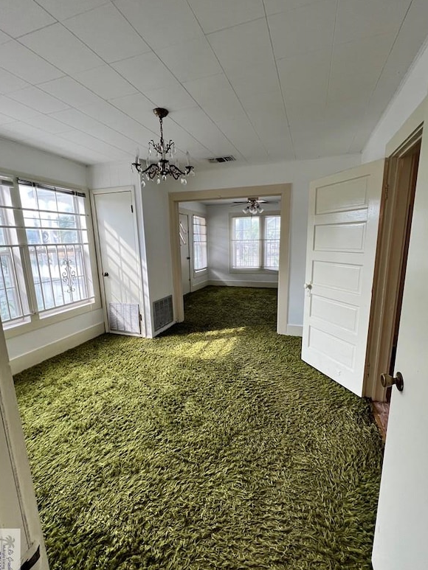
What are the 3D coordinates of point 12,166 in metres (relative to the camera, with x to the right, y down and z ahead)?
(-2.16, -1.27, 2.82)

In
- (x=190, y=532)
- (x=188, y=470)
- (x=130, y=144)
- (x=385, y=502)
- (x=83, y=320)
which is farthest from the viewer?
(x=83, y=320)

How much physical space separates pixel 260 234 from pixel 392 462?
22.3ft

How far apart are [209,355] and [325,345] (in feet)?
4.56

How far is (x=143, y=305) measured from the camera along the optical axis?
12.6 feet

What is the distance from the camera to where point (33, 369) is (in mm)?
2971

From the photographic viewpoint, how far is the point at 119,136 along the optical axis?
268 cm

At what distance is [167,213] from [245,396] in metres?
3.02

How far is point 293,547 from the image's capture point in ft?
3.92

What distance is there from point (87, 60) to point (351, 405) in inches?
123

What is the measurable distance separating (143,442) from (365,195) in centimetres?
260

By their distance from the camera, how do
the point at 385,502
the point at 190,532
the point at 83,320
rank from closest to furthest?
the point at 385,502 < the point at 190,532 < the point at 83,320

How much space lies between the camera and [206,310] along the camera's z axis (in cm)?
532

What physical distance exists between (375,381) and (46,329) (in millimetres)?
3637

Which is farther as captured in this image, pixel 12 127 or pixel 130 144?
pixel 130 144

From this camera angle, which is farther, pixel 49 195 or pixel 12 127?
pixel 49 195

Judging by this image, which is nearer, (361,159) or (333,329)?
(333,329)

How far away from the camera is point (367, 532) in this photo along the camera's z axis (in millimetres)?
1231

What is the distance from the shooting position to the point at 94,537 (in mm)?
1277

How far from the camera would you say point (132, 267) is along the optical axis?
3747mm

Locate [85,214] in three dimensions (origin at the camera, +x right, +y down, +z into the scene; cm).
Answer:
(-184, -101, 373)

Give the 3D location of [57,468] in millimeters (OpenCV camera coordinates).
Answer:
(-1019, 1198, 1678)

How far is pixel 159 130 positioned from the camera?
2.55 metres
